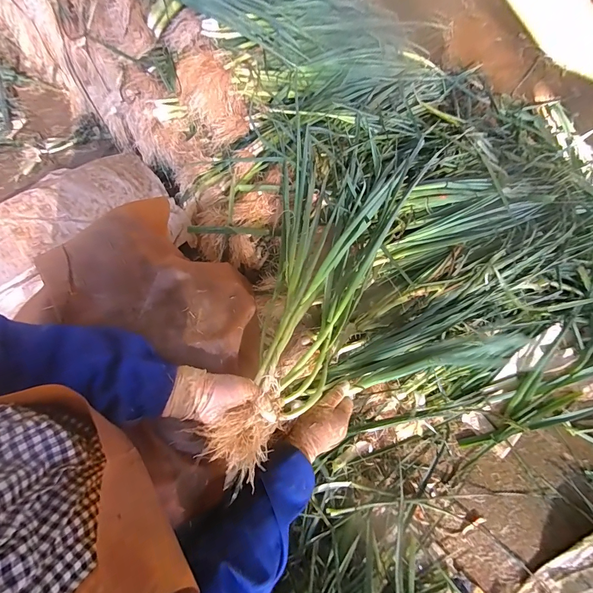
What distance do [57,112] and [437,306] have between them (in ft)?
4.481

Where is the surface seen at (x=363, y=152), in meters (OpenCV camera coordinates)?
(0.160, -0.342, 0.779)

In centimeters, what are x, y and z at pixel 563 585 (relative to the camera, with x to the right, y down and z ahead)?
(52.8, 57.1, 64.8)

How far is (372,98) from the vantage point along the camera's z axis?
0.889 m

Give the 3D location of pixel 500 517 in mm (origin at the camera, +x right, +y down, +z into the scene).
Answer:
(441, 477, 706)

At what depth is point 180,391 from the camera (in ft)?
1.358

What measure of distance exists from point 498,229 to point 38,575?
0.933 m

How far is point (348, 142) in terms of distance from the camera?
77.7cm

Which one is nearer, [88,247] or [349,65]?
[88,247]

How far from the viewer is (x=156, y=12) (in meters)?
0.756

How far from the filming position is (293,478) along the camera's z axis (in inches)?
17.09

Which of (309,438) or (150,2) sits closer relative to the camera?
(309,438)

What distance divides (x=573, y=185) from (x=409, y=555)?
1.046 meters

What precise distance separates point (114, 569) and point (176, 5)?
1029 mm

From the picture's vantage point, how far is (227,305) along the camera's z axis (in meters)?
0.502

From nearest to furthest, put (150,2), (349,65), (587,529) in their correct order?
(587,529) → (150,2) → (349,65)

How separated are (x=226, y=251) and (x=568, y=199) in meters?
0.930

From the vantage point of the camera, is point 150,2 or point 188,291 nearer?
point 188,291

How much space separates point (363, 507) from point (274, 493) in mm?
354

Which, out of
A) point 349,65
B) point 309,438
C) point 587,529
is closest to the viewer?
point 309,438

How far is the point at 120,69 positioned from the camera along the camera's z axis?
2.502ft

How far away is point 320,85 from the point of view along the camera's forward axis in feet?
2.867

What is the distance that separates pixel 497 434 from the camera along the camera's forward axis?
0.739m
